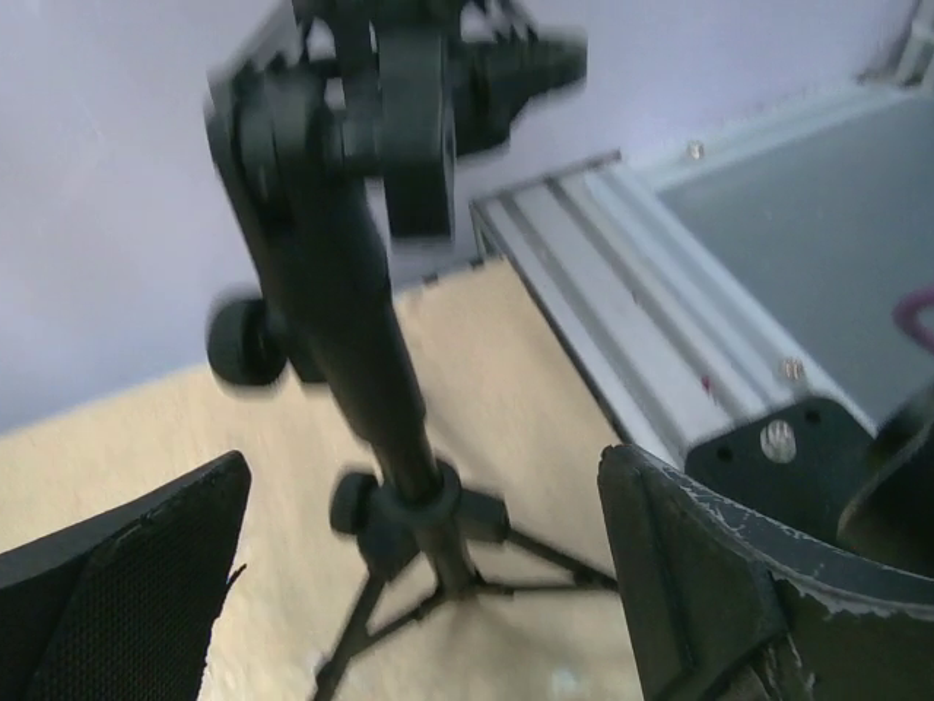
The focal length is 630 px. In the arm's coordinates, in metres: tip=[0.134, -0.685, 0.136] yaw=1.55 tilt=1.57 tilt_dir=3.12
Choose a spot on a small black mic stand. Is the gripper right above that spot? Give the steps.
Small black mic stand: pixel (383, 352)
Going straight down, the gripper lands at: (433, 462)
Error right in the picture ≈ -0.002 m
Error up in the picture ≈ 0.002 m
Picture right, in the arm's axes = (cos(yaw), sin(yaw)) = (cos(1.55), sin(1.55)) = (0.021, 1.000)
Picture up, in the arm's axes = (-sin(yaw), cos(yaw)) = (-1.000, 0.021)
Move = error right · picture right + error up · picture up = -0.002 · (0.021, 1.000) + 0.002 · (-1.000, 0.021) = (-0.002, -0.002) m
New position = tip + move = (0.134, -0.685) + (-0.002, -0.002) = (0.132, -0.687) m
Distance to move = √((-0.002)² + (-0.002)²) = 0.003 m
Lined up (within 0.02 m)? 0.003 < 0.02, so yes
